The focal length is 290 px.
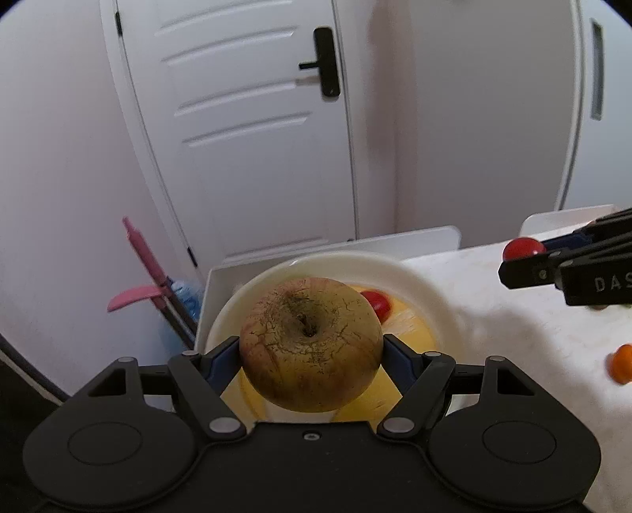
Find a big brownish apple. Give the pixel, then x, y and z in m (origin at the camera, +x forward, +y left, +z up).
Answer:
[311,345], at (0.121, 0.000, -0.030)

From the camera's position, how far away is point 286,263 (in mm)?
284

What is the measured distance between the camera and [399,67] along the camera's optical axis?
82.7 cm

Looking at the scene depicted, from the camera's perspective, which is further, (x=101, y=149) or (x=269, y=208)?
(x=269, y=208)

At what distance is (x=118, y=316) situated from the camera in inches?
28.95

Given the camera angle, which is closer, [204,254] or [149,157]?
[149,157]

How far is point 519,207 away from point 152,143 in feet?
3.934

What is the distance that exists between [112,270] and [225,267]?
693 mm

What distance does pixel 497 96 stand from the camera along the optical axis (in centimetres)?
44.9

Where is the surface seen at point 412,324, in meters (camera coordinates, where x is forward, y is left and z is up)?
(0.247, -0.089, -0.045)

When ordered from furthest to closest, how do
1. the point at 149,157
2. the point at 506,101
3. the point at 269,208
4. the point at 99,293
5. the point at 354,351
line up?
the point at 269,208, the point at 149,157, the point at 99,293, the point at 506,101, the point at 354,351

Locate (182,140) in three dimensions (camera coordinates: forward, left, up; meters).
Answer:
(0.961, 0.492, 0.504)

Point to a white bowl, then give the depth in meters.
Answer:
(411, 276), 0.258 meters

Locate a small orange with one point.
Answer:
(622,363)

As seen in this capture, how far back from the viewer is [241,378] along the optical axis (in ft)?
0.718

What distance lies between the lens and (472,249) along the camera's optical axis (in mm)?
317

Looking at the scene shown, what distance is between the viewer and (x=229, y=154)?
1.034 meters

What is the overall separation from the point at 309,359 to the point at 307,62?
104.7 cm

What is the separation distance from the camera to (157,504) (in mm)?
35

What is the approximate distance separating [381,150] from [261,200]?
1.747 ft
